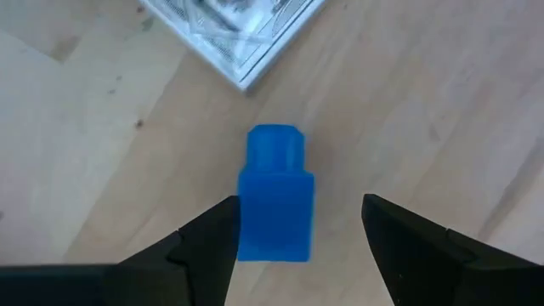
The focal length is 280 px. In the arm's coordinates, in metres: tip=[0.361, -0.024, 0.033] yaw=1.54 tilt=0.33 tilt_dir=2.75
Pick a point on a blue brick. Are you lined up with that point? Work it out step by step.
Blue brick: pixel (275, 200)
Spot straight below the gripper: (297, 201)
Error right in the image ≈ -0.009 m
Error up in the image ≈ 0.001 m
Image right, in the arm's axes = (cos(yaw), sin(yaw)) = (cos(1.54), sin(1.54)) = (0.031, 1.000)
Image up, in the arm's axes = (-sin(yaw), cos(yaw)) = (-1.000, 0.031)
Move = error right × image right + error up × image up = -0.009 × (0.031, 1.000) + 0.001 × (-1.000, 0.031) = (-0.001, -0.009) m
Goal = tip + move = (0.361, -0.024) + (-0.001, -0.009) = (0.360, -0.033) m
Length of the move = √((-0.001)² + (-0.009)²) = 0.009 m
Lined up (within 0.02 m)? 0.009 < 0.02, so yes
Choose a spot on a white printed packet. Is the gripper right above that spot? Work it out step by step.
White printed packet: pixel (238, 34)
Spot straight below the gripper: (297, 201)
Error right in the image ≈ -0.023 m
Error up in the image ≈ 0.071 m
Image right, in the arm's axes = (cos(yaw), sin(yaw)) = (cos(1.54), sin(1.54)) = (0.031, 1.000)
Image up, in the arm's axes = (-sin(yaw), cos(yaw)) = (-1.000, 0.031)
Move = error right × image right + error up × image up = -0.023 × (0.031, 1.000) + 0.071 × (-1.000, 0.031) = (-0.072, -0.021) m
Goal = tip + move = (0.361, -0.024) + (-0.072, -0.021) = (0.289, -0.045) m
Length of the move = √((-0.072)² + (-0.021)²) = 0.075 m
Lined up (within 0.02 m)? 0.075 ≥ 0.02, so no
